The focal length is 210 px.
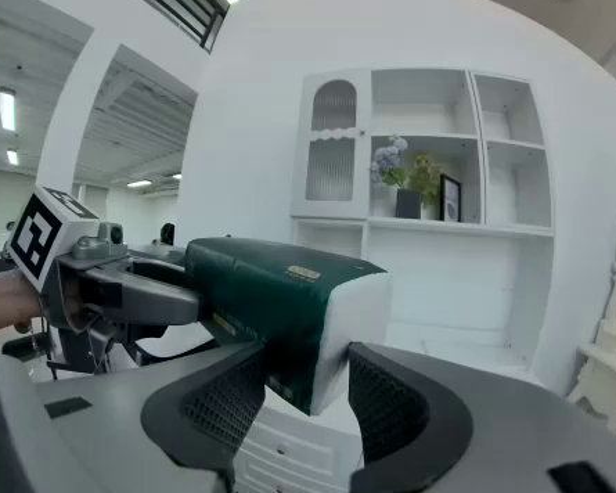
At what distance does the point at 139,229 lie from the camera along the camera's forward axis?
4.616 m

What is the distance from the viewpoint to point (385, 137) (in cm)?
69.2

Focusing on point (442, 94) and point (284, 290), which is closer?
point (284, 290)

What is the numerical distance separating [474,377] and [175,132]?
3.431 metres

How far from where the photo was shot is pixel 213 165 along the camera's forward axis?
133.5cm

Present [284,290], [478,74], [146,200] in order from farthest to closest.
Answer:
1. [146,200]
2. [478,74]
3. [284,290]

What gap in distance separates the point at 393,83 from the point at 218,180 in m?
1.178

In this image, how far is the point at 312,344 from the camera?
0.316 feet

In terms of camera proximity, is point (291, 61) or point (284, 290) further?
point (291, 61)

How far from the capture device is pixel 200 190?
1387 millimetres

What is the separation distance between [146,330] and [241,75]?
177.5cm

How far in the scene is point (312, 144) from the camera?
0.779 m

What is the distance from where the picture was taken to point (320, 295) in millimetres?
95

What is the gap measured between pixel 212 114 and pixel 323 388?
1827 millimetres

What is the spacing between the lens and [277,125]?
113.5 centimetres

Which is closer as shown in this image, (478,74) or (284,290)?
(284,290)

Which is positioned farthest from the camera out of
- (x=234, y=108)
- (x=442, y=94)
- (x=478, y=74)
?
(x=234, y=108)

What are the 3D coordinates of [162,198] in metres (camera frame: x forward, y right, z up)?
(4.243, -3.375, 1.079)

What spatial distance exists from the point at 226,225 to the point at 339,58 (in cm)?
124.7

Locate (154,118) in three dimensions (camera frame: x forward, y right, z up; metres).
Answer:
(2.009, -1.924, 1.567)

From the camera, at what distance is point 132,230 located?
4631 mm

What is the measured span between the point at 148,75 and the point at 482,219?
2312 millimetres

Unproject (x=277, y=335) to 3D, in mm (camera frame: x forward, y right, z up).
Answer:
(107, -16, -48)
